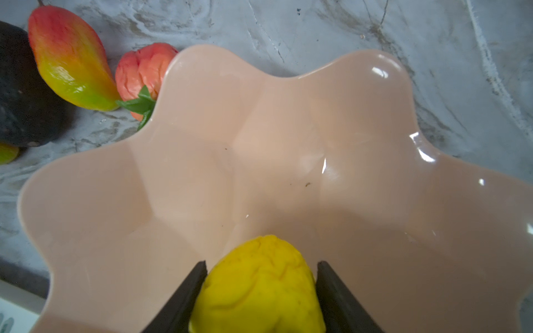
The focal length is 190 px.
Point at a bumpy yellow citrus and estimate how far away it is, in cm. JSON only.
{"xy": [259, 285], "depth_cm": 7.3}
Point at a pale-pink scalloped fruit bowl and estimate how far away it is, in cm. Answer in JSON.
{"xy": [259, 144], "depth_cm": 12.9}
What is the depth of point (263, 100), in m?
0.115
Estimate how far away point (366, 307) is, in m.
0.117
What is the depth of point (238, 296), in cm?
7.1
